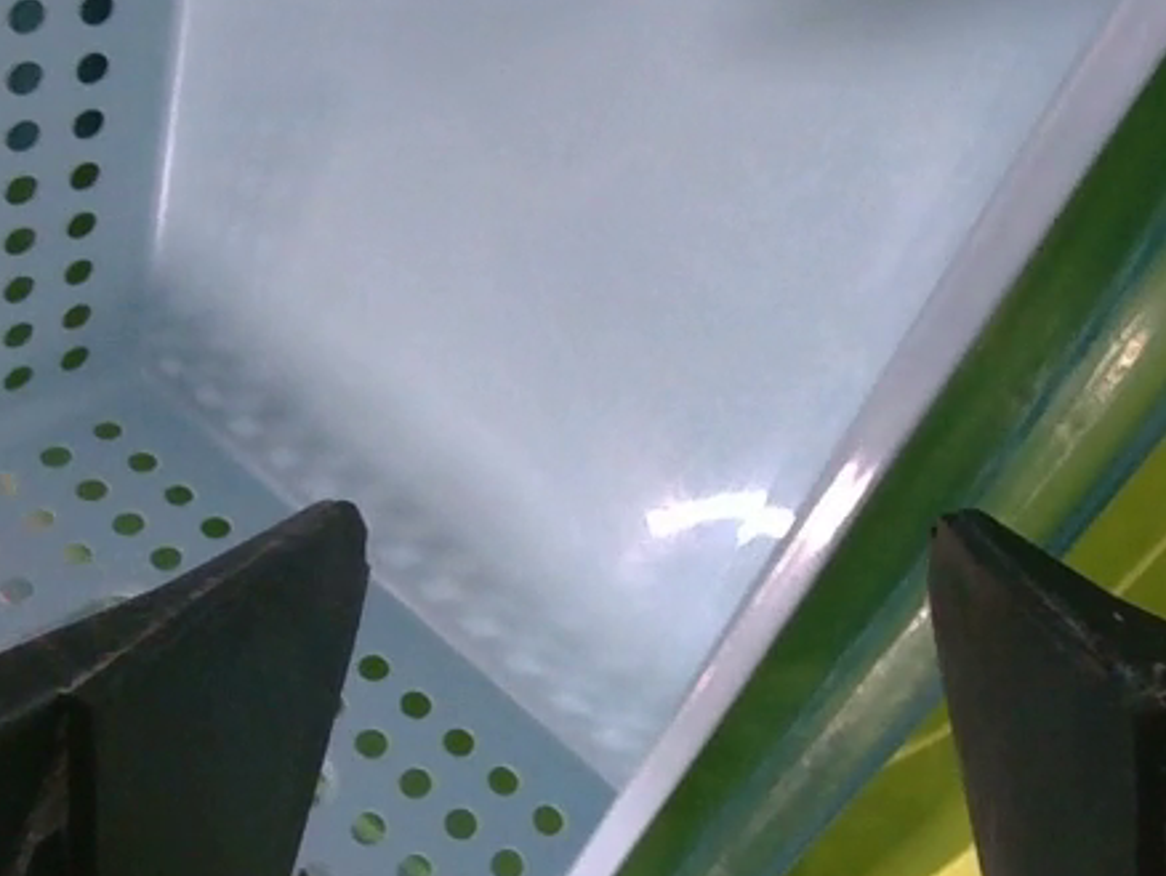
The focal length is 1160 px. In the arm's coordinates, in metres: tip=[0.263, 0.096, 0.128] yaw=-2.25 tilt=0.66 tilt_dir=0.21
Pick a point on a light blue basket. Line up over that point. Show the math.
Light blue basket: at (448, 129)
Going straight down, the gripper lands at: (900, 302)
Gap right in the picture ~ -0.102 m
Gap up in the picture ~ 0.020 m
Picture right, in the arm's axes = (cos(yaw), sin(yaw)) = (cos(-2.25), sin(-2.25)) = (-0.628, -0.778)
Picture up, in the arm's axes = (-sin(yaw), cos(yaw)) = (0.778, -0.628)
Move = gap right * picture right + gap up * picture up = -0.102 * (-0.628, -0.778) + 0.020 * (0.778, -0.628) = (0.080, 0.067) m
Target = tip + move = (0.263, 0.096) + (0.080, 0.067) = (0.343, 0.163) m
Distance to move = sqrt(0.080**2 + 0.067**2) = 0.104 m
Lined up already (within 0.02 m)? 0.104 >= 0.02, so no
